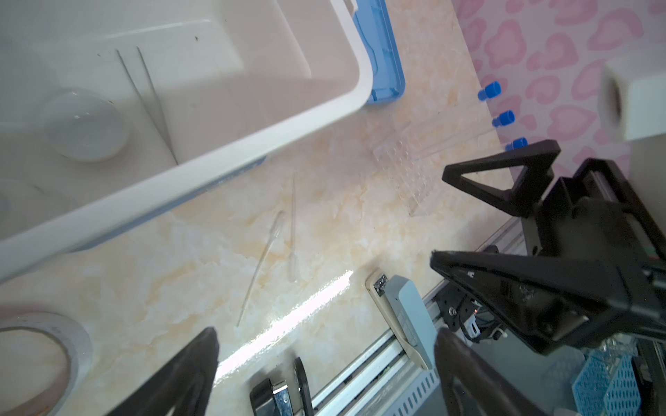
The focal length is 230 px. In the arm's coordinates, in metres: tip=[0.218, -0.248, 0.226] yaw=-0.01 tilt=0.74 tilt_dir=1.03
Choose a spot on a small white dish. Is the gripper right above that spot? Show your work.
Small white dish: at (84, 124)
Where the gripper would land: (247, 279)
Offset right in the image ≈ -0.166 m
Offset up in the image ≈ 0.152 m
Image right, in the arm's axes = (cos(yaw), sin(yaw)) = (cos(-0.01), sin(-0.01)) = (1.000, -0.010)
Image up, in the arm's axes = (-sin(yaw), cos(yaw)) = (0.010, 1.000)
Move = offset right × image right + offset up × image up = -0.166 × (1.000, -0.010) + 0.152 × (0.010, 1.000) = (-0.164, 0.154) m
Goal = tip + move = (0.218, -0.248) + (-0.164, 0.154) = (0.054, -0.094) m
Length of the move = √((-0.164)² + 0.154²) = 0.225 m
Lined up (within 0.02 m)? 0.225 ≥ 0.02, so no
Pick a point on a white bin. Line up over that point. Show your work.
White bin: at (260, 70)
Where the gripper would land: (247, 279)
Offset right in the image ≈ 0.000 m
Offset up in the image ≈ 0.240 m
Image right, in the arm's axes = (cos(yaw), sin(yaw)) = (cos(-0.01), sin(-0.01)) = (1.000, -0.010)
Image up, in the arm's axes = (-sin(yaw), cos(yaw)) = (0.010, 1.000)
Move = offset right × image right + offset up × image up = 0.000 × (1.000, -0.010) + 0.240 × (0.010, 1.000) = (0.002, 0.240) m
Goal = tip + move = (0.218, -0.248) + (0.002, 0.240) = (0.220, -0.008) m
Length of the move = √(0.002² + 0.240²) = 0.240 m
Lined up to begin with (within 0.02 m)? 0.240 ≥ 0.02, so no
